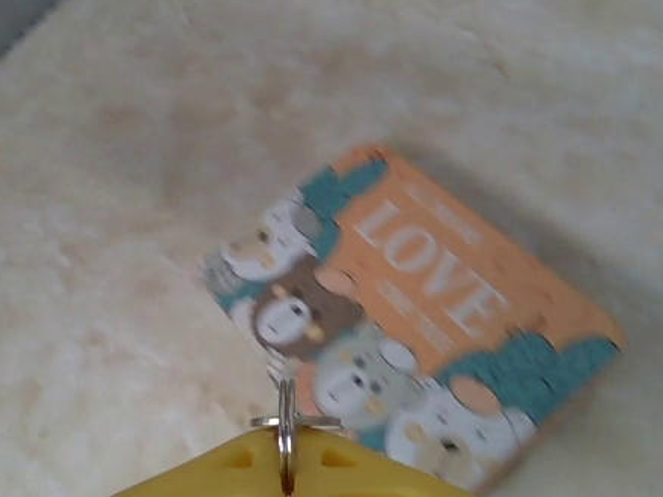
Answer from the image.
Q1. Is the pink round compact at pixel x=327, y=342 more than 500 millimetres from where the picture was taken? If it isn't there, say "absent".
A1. absent

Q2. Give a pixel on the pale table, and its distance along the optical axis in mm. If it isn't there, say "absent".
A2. x=23, y=323, 420 millimetres

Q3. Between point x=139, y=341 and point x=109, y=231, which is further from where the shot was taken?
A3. point x=109, y=231

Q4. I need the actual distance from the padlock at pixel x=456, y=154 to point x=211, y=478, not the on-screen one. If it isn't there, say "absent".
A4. absent

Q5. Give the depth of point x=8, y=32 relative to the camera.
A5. 696 millimetres

